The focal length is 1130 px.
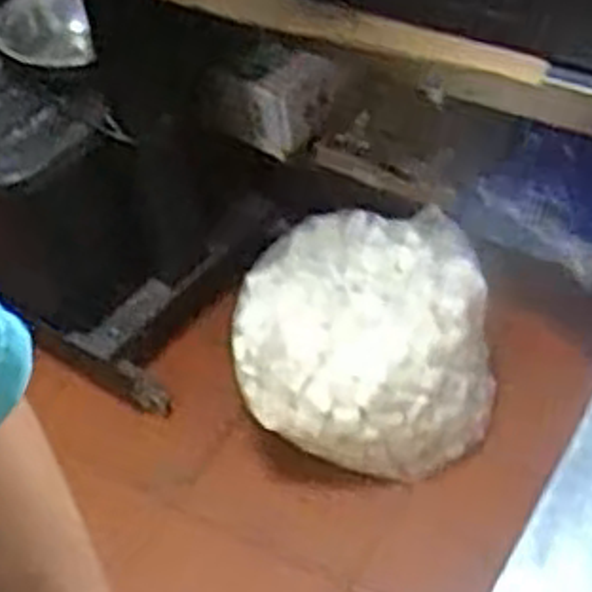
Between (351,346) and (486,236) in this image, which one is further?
(486,236)

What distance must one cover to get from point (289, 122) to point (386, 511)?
0.69m

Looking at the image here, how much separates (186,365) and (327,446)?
0.875 feet

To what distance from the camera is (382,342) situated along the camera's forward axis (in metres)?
1.62

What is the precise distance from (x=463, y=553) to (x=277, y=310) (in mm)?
466

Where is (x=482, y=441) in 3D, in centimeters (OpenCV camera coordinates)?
(28.6, 22.2, 170.4)

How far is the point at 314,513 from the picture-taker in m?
1.75

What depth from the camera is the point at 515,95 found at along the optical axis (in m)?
1.53

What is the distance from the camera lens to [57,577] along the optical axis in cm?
42.8

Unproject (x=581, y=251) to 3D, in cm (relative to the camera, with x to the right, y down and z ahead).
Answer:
(45.1, -7.0, 176.1)

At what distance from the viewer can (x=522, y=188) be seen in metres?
1.78

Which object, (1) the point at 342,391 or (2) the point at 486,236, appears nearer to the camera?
(1) the point at 342,391

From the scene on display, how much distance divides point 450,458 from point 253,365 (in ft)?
1.14

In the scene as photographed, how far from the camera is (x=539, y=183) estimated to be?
175.6 centimetres

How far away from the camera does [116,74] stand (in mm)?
1765

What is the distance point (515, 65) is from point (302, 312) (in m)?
0.47

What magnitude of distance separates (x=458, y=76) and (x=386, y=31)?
4.64 inches

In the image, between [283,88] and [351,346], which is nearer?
[351,346]

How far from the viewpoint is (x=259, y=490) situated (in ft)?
5.79

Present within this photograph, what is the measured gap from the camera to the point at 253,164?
81.18 inches

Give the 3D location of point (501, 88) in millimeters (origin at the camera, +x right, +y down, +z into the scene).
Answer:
(284, -285, 1548)
